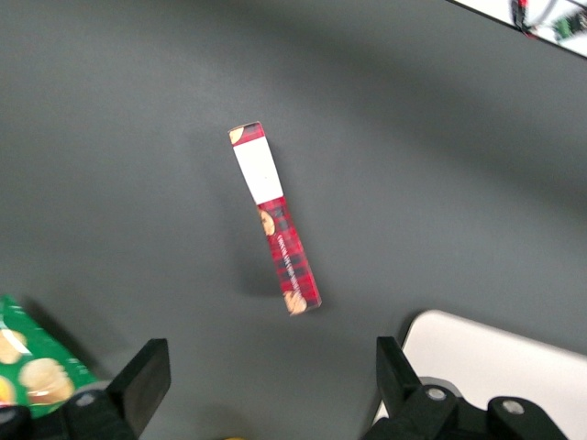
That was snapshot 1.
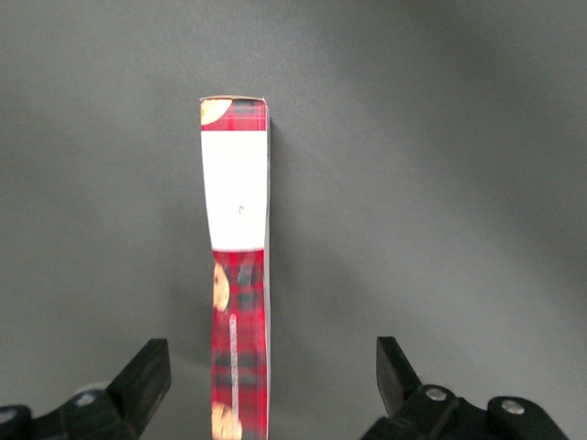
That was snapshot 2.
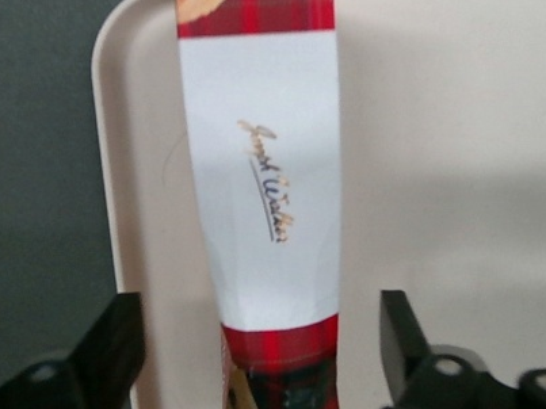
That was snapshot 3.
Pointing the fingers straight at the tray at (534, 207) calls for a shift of 11.2 cm right and 1.3 cm up.
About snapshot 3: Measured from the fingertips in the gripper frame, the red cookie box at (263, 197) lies 0.5 cm right, 4.4 cm up and 3.4 cm back.
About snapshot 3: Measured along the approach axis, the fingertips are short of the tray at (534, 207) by 5.6 cm.
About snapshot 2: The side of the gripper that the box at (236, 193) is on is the left.
